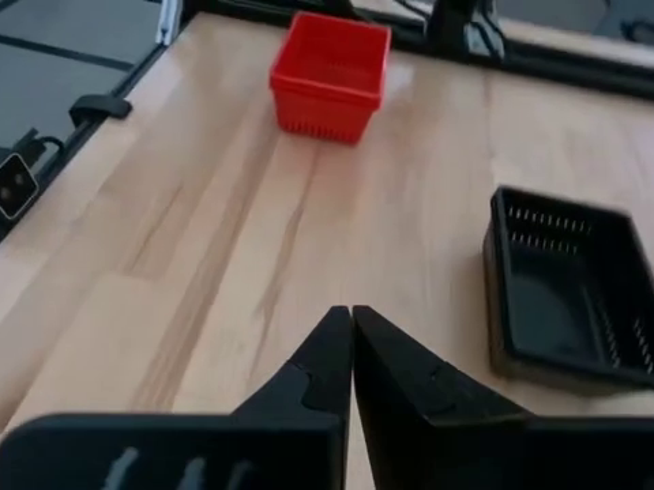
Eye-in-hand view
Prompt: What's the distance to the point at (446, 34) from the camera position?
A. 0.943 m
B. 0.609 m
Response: B.

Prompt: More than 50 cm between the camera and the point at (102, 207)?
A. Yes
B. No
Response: B.

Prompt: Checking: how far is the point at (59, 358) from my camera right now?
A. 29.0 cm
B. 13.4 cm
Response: A.

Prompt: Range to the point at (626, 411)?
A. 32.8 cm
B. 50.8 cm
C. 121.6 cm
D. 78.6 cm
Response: A.

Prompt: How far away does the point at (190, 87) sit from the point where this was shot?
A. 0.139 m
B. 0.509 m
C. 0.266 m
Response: B.

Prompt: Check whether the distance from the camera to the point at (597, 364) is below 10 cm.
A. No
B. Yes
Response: A.

